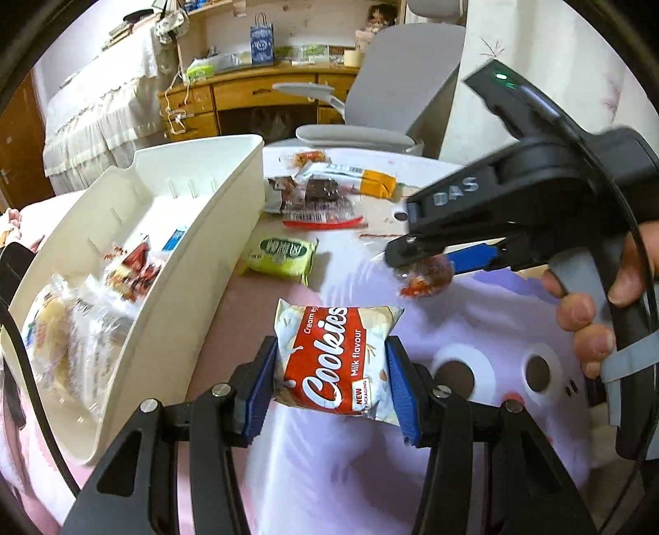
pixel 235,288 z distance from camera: 0.221 metres
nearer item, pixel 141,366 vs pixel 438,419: pixel 438,419
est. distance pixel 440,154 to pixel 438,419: 0.551 metres
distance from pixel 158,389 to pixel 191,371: 0.045 metres
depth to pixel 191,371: 0.166 metres
